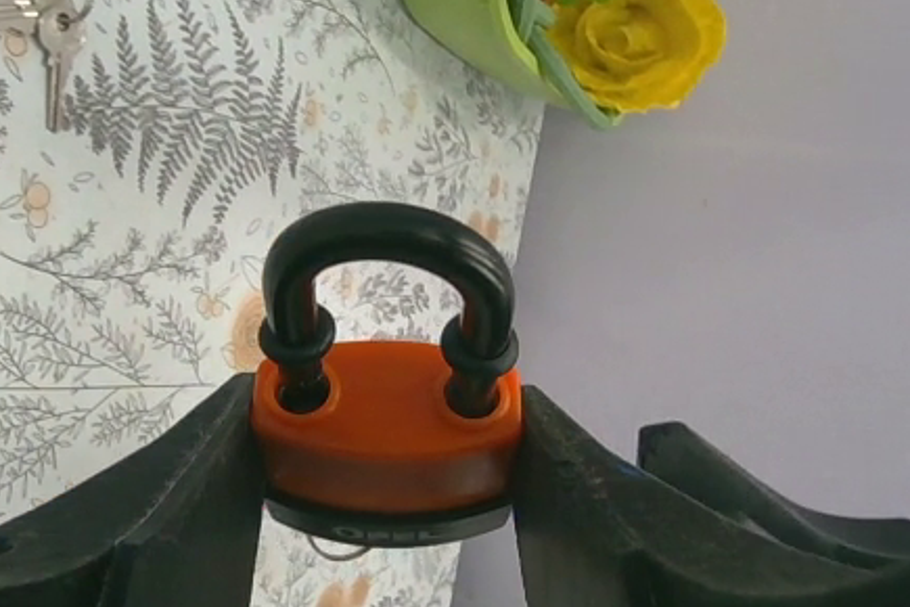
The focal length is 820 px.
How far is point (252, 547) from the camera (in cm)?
13.0
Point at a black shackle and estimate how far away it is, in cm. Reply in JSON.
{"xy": [362, 231], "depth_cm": 9.3}
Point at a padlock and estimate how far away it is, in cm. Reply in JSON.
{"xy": [385, 438], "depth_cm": 12.3}
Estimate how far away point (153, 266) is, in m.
0.352
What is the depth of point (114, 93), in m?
0.318
